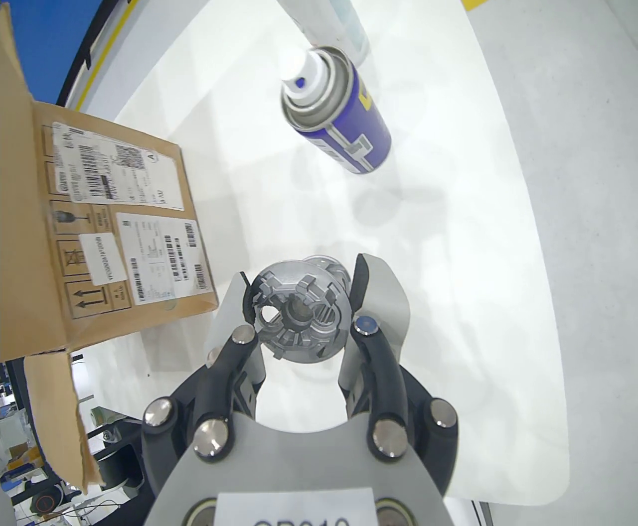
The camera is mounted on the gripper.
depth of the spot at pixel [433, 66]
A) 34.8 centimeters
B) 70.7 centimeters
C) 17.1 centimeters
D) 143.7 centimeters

C)

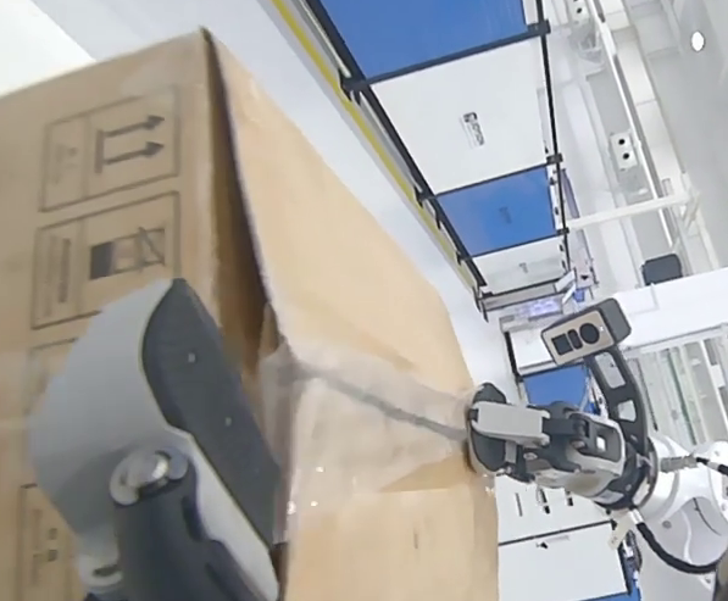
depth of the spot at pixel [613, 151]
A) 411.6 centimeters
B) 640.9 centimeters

B)

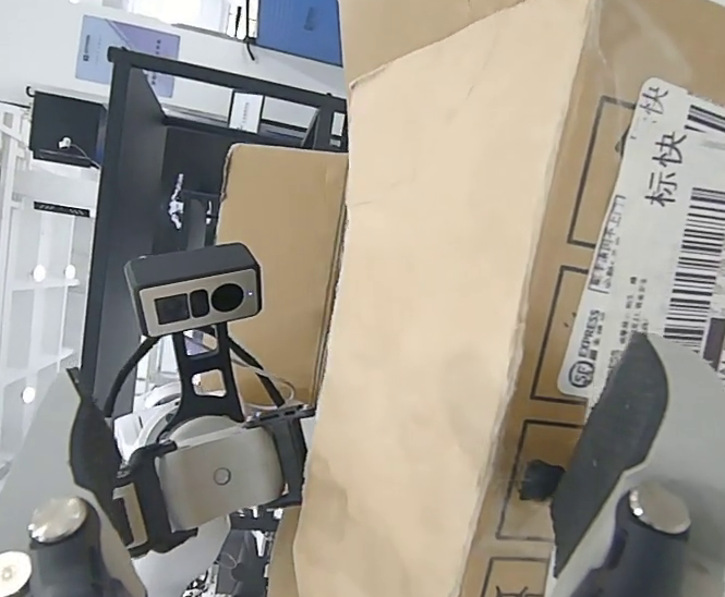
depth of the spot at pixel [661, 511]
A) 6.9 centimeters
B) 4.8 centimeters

A)

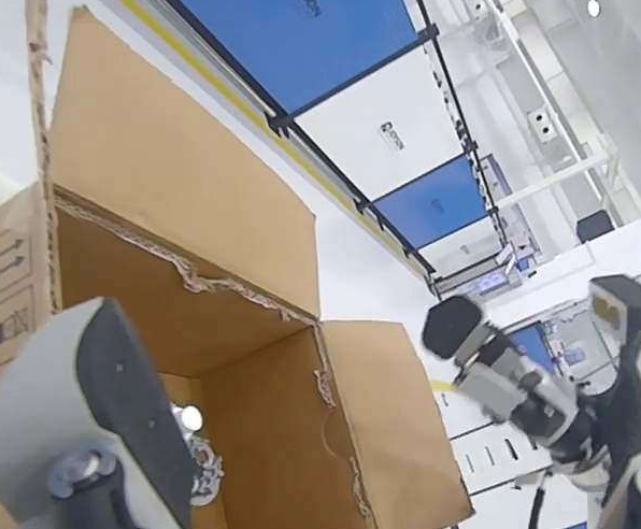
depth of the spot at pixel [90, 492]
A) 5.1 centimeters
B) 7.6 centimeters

B)

